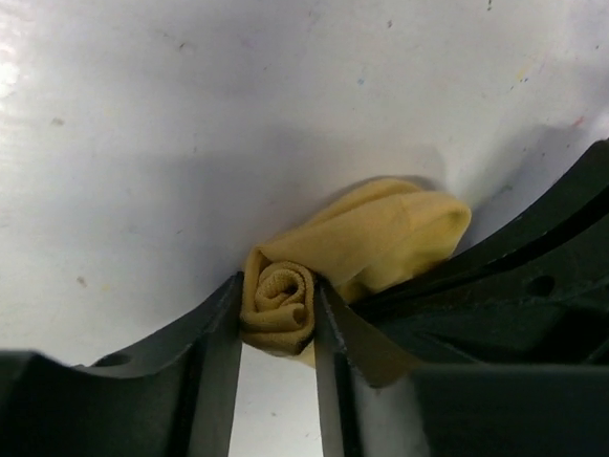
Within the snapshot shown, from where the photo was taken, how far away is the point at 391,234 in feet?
0.440

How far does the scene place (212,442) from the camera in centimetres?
10.1

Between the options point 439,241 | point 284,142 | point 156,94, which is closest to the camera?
point 156,94

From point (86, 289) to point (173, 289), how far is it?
0.027 meters

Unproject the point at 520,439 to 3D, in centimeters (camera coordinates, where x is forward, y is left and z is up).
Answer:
(3.0, -1.6, -1.6)

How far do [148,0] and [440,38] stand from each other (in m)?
0.086

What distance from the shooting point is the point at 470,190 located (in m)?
0.172

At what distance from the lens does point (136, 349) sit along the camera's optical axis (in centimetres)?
8.0

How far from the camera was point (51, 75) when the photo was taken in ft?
0.311

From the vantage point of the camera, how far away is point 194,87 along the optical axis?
0.357 ft

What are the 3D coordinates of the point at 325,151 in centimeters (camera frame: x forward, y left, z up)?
(13.5, -0.7, 2.5)

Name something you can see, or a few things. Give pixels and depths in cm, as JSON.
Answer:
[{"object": "mustard sock", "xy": [381, 234], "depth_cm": 13.4}]

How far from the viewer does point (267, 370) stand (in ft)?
0.614

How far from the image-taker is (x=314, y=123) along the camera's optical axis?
0.420 feet

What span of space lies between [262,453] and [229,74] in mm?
205

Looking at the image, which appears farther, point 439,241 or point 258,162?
point 439,241

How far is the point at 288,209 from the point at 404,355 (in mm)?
74
